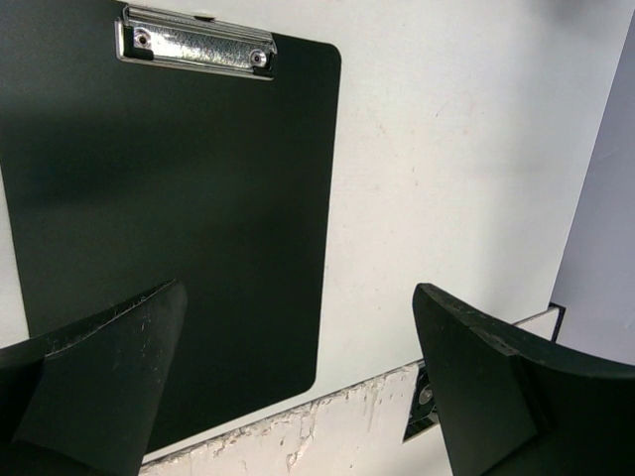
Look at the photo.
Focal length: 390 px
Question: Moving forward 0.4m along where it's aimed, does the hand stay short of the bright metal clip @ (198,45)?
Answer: no

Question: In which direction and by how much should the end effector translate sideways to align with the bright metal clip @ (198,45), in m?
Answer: Around 0.065m to the left.

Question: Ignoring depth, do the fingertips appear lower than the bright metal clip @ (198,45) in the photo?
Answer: Yes.

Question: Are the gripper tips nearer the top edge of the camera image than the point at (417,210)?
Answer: No.

